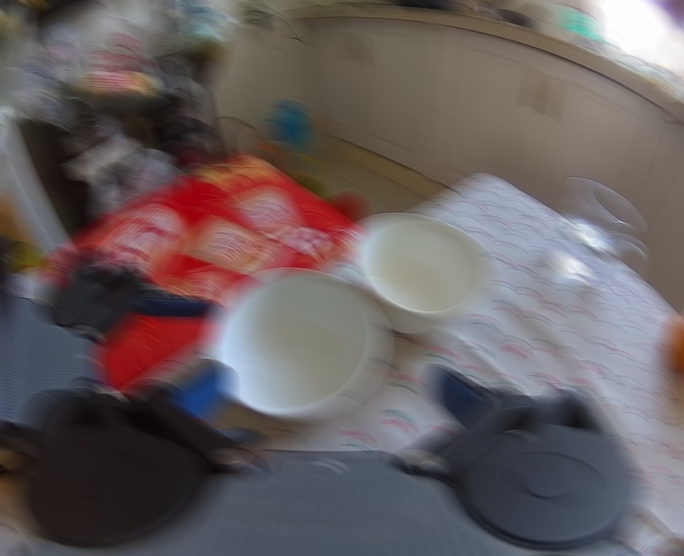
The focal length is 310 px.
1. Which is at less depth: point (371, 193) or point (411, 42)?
point (411, 42)
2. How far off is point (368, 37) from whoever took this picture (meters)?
1.030 m
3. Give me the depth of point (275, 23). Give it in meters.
1.110 m
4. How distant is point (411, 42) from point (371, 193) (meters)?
0.718 m
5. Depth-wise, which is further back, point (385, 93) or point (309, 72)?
point (309, 72)
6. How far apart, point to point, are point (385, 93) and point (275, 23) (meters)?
0.674 m
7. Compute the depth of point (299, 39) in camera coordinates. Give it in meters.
1.244 m
